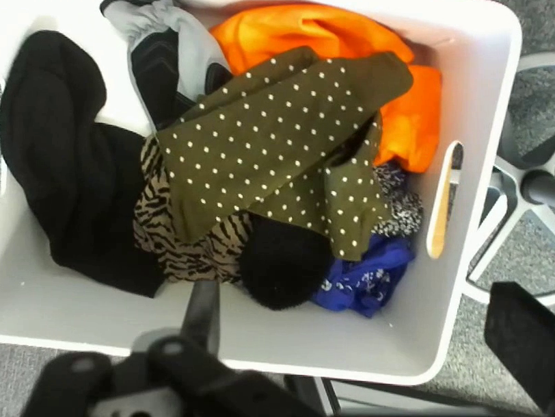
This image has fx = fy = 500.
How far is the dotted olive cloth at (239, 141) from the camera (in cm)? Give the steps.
Actual size: about 17.4 cm
Edge pixels: (158, 132), (373, 156)
Size in the image = sqrt((373 - 158)^2 + (156 - 132)^2) = 216 px
Depth = focal length * actual size / size in the image = 500 * 17.4 / 216 = 40.3 cm
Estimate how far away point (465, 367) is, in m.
1.326
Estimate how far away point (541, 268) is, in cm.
127.3
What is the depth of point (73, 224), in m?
0.469
